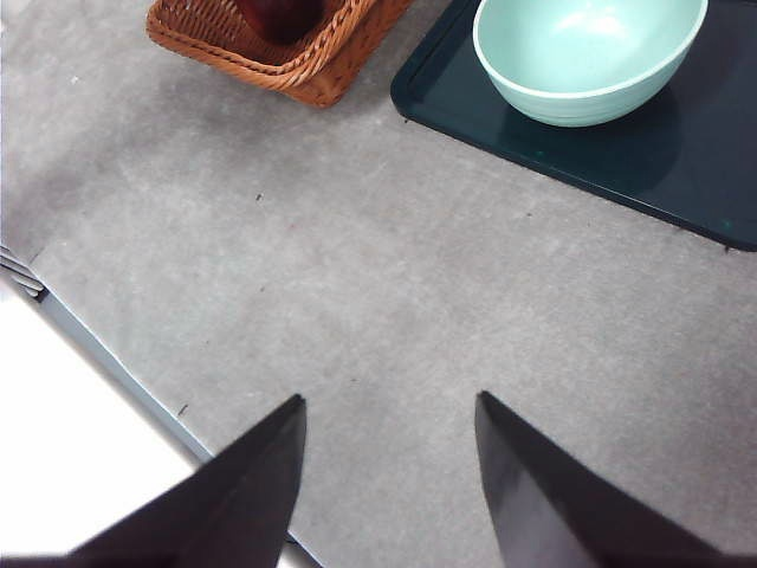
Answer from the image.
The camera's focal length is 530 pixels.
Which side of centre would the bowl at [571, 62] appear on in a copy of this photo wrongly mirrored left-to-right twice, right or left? right
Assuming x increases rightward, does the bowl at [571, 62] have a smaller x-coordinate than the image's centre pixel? no
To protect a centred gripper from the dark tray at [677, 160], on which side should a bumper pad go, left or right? right
